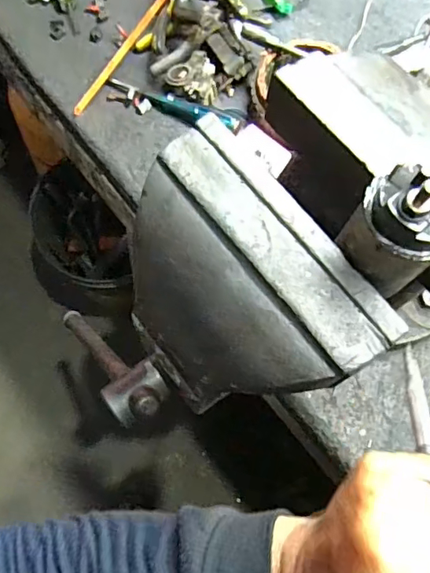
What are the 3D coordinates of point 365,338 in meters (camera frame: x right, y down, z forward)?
(0.091, 0.033, 0.318)

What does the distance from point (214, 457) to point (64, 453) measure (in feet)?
1.274

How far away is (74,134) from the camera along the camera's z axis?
68.5 cm

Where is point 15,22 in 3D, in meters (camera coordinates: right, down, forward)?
(-0.278, -0.364, 0.721)

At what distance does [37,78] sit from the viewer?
0.697 meters

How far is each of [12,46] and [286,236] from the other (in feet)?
1.897

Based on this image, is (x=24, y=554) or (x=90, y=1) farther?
(x=90, y=1)

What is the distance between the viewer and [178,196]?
13.75 inches

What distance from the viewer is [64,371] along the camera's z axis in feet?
4.261

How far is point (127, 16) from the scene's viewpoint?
737 mm

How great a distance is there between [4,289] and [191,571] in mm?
1241

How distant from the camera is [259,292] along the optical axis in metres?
0.330

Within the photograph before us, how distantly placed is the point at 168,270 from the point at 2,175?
1.231m

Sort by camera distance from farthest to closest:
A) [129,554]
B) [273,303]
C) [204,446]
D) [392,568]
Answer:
[204,446]
[273,303]
[129,554]
[392,568]

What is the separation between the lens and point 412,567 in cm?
16.4

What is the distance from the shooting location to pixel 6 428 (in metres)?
1.271

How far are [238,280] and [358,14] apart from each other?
581mm

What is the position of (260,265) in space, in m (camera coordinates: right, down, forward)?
(0.029, -0.013, 0.331)

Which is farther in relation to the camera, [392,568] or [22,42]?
[22,42]

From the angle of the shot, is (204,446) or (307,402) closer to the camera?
(307,402)

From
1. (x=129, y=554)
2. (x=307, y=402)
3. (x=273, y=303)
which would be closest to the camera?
(x=129, y=554)

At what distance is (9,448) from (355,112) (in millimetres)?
1212

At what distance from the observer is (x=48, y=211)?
3.611 ft
